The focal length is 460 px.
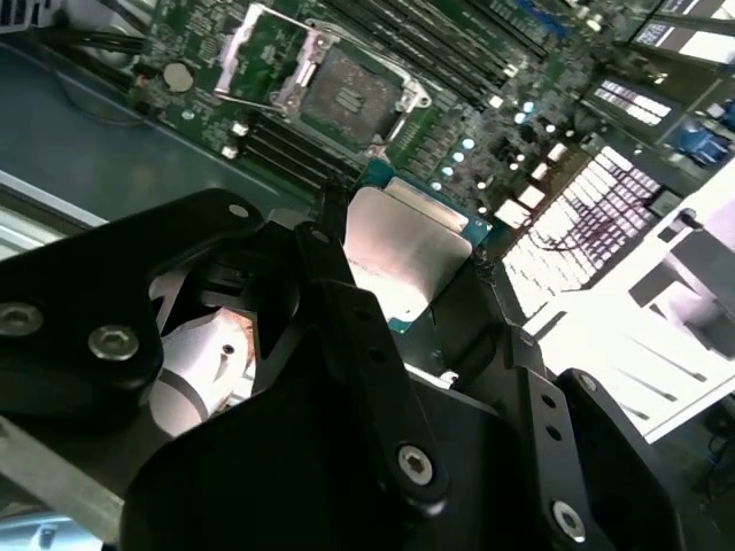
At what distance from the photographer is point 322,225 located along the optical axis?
114mm

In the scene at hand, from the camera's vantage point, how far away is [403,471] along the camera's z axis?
0.060 meters

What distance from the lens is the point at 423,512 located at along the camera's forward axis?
5.7 cm

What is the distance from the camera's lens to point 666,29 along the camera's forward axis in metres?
0.306

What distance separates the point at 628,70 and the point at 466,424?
29.2cm

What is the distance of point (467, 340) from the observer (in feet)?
0.433

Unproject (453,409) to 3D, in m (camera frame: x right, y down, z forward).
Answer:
(0.016, 0.025, 0.085)

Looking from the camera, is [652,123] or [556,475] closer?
[556,475]

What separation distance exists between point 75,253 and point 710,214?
0.842ft

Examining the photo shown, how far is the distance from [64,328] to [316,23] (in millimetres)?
302

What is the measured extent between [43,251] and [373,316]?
0.184 ft

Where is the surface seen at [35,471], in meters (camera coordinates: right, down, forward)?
(-0.043, 0.026, 0.058)

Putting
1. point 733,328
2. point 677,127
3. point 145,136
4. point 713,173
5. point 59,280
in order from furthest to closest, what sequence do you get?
point 733,328 → point 145,136 → point 677,127 → point 713,173 → point 59,280

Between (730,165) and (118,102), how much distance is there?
384 millimetres

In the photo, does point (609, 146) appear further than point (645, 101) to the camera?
Yes

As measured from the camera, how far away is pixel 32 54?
12.99 inches

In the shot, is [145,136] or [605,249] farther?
[145,136]

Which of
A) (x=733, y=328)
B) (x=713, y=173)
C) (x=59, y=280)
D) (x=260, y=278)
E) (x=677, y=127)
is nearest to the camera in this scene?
(x=59, y=280)

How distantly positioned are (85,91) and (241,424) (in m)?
0.369

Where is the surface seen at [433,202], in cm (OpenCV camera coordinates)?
(2.1, -2.1, 13.7)

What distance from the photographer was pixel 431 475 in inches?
2.45

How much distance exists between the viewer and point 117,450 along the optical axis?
6.0 cm

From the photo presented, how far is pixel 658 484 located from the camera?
3.31 inches
